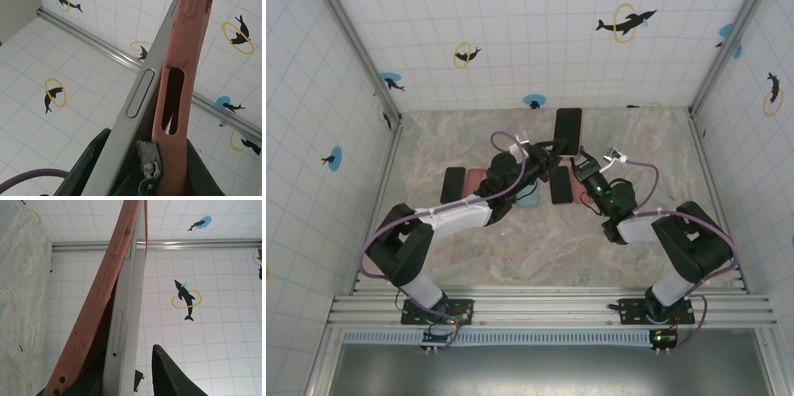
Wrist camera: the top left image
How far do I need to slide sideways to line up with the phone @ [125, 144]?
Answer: 1.5cm left
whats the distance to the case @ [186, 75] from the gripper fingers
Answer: roughly 3.3cm
